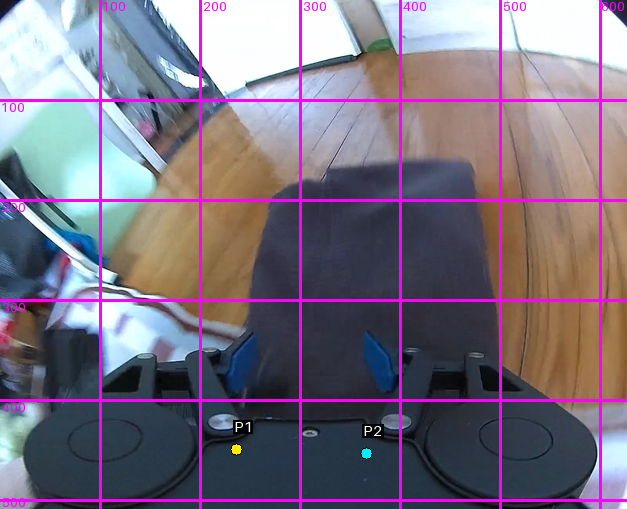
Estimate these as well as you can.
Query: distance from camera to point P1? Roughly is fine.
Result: 47mm
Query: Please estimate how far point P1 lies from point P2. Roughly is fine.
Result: 25mm
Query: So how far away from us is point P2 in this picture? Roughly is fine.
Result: 47mm
